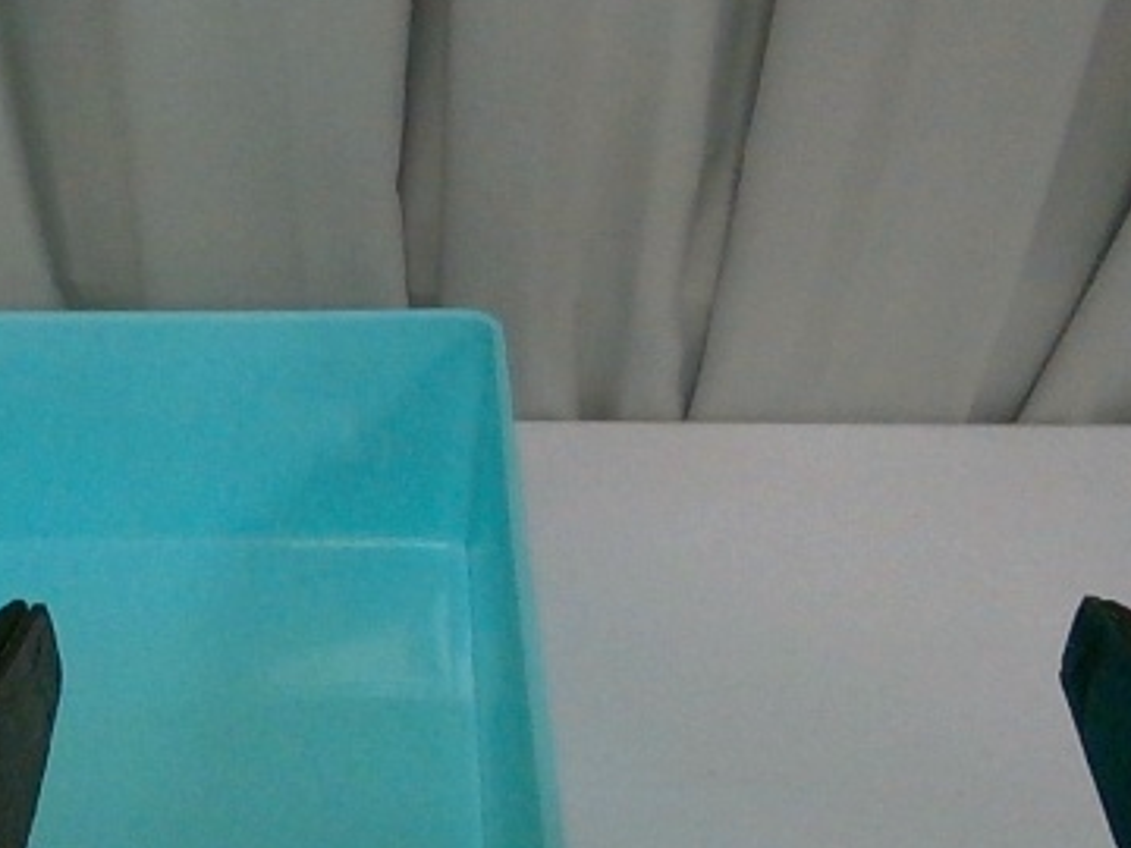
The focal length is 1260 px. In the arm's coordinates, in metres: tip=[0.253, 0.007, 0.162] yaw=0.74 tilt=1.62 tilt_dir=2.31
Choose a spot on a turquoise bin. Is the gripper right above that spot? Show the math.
Turquoise bin: pixel (513, 519)
Spot straight below the gripper: below the image
Gap right in the image ~ 0.018 m
Gap up in the image ~ 0.208 m
Image right, in the arm's axes = (cos(yaw), sin(yaw)) = (cos(0.74), sin(0.74)) = (0.738, 0.674)
Image up, in the arm's axes = (-sin(yaw), cos(yaw)) = (-0.674, 0.738)
Move = gap right * image right + gap up * image up = 0.018 * (0.738, 0.674) + 0.208 * (-0.674, 0.738) = (-0.127, 0.166) m
New position = tip + move = (0.253, 0.007) + (-0.127, 0.166) = (0.126, 0.173) m
Distance to move = sqrt((-0.127)**2 + 0.166**2) = 0.209 m
Lined up (within 0.02 m)? 0.209 >= 0.02, so no
